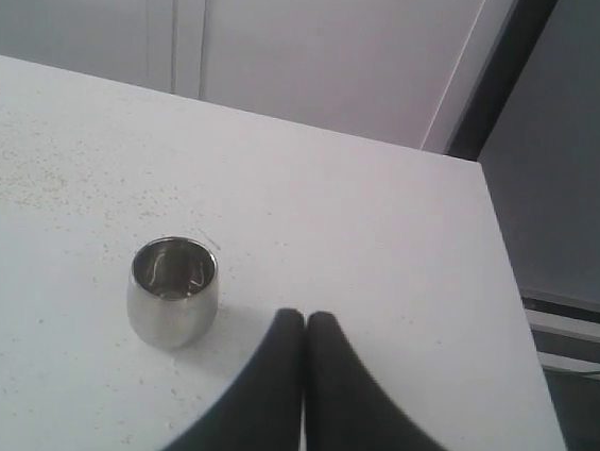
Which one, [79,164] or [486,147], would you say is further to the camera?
[486,147]

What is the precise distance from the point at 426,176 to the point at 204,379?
42.4 centimetres

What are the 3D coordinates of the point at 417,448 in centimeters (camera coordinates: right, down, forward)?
(1.5, 2.9, 6.9)

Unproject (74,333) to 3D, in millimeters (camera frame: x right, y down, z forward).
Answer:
(-193, 92, 459)

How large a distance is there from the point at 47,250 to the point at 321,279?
272mm

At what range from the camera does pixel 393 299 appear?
0.547 meters

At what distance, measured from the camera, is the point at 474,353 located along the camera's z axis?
51.4 centimetres

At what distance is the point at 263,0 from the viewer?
1.047 m

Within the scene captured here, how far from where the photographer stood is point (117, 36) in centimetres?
111.3

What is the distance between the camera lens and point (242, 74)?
1.163 metres

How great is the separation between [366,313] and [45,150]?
418mm

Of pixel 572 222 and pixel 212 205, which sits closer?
pixel 212 205

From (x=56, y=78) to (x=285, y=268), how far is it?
17.75 inches

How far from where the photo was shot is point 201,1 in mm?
1051

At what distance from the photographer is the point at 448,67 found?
1101 mm

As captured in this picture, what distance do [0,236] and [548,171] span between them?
109.9 cm

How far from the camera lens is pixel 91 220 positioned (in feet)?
1.824

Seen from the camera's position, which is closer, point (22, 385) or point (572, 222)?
point (22, 385)

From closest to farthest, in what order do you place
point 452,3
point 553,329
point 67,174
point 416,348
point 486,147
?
point 416,348
point 67,174
point 452,3
point 486,147
point 553,329

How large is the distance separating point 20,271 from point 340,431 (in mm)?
499

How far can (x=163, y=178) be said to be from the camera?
62.4 cm

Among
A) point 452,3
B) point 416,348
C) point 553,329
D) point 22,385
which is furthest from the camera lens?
point 553,329

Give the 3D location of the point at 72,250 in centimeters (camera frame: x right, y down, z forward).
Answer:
(-22.4, 2.4, 52.3)
